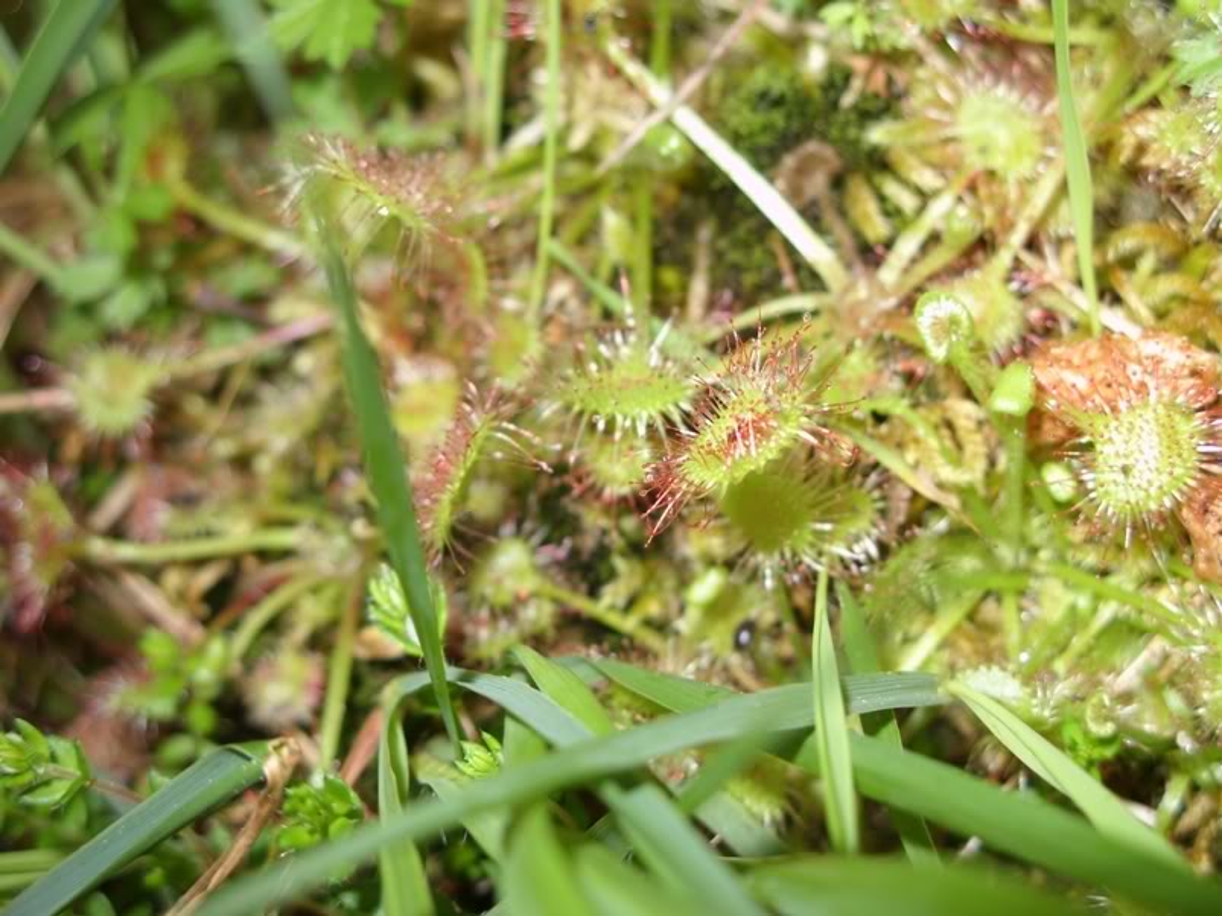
Tell me how wide the round sundew leaf @ (1143, 458) is. Measure in cm.
1.0 cm

How long is the green stem @ (190, 547) please? Measure in cm.
2.3 cm

Camera-wise, the green stem @ (190, 547) or the narrow green grass blade @ (388, 481), which is closer?
The narrow green grass blade

